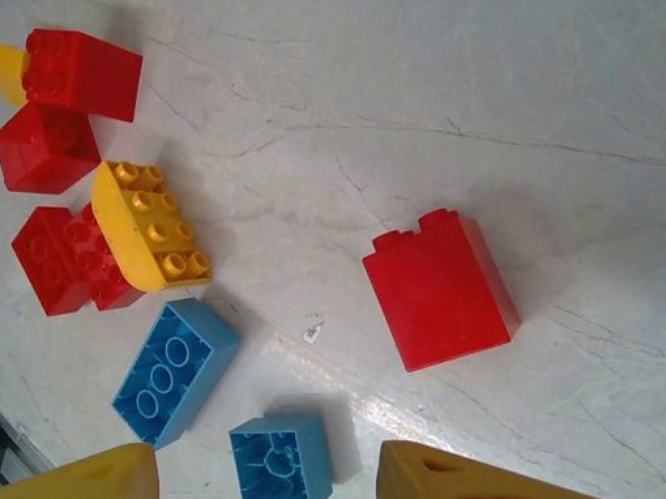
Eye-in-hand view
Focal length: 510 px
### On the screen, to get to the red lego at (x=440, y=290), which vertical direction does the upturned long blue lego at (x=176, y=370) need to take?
up

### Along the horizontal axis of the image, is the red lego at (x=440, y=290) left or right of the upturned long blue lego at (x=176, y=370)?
right

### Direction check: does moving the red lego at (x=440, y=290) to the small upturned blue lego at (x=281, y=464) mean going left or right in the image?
left

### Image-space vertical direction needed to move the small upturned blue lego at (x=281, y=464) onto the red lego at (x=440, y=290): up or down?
up

